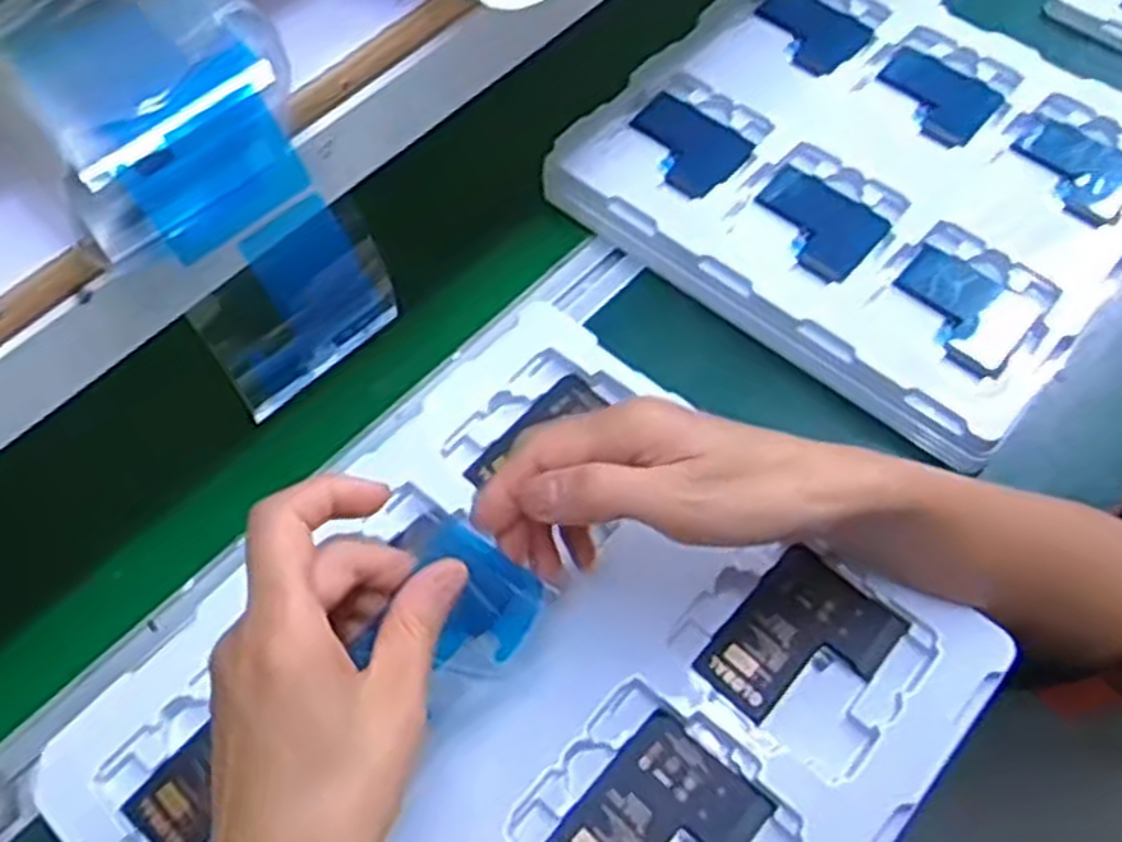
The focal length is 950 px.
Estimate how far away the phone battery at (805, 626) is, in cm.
42.1
